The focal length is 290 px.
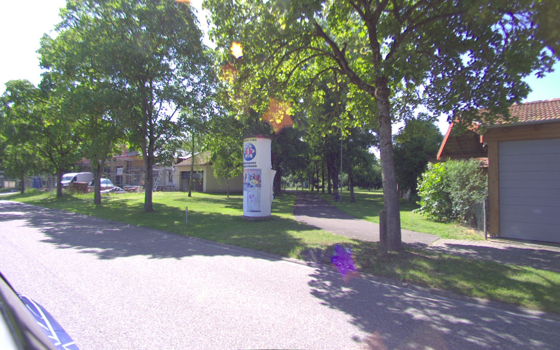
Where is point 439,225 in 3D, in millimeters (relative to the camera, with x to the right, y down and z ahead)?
(5839, 1779, 10403)

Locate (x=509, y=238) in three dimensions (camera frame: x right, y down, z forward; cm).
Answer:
(649, 173, 807)

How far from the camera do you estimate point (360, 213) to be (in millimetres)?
14714

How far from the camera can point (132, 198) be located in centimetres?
2577

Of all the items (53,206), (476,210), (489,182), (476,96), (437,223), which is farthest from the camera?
(53,206)

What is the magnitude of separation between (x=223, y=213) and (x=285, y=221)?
13.9 ft

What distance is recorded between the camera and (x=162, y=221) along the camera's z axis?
12.0 meters

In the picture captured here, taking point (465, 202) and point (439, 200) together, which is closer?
point (465, 202)

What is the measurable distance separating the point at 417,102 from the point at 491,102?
6.06ft

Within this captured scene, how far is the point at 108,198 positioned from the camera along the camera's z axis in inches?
1011

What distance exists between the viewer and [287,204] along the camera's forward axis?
2130 cm

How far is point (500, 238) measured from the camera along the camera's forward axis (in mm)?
8113

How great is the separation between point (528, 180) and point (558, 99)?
12.4ft

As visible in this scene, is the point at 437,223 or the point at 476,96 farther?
the point at 437,223

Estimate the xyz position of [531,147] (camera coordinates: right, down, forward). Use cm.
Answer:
(685, -69, 779)

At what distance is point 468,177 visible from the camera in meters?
10.0

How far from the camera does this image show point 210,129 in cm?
1432

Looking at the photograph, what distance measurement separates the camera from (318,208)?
1827 cm

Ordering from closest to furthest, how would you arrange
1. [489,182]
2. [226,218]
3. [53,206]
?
[489,182]
[226,218]
[53,206]

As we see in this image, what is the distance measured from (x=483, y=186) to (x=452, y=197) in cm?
136

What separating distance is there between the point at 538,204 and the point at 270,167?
8.33 metres

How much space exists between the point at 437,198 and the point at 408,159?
10.9 meters
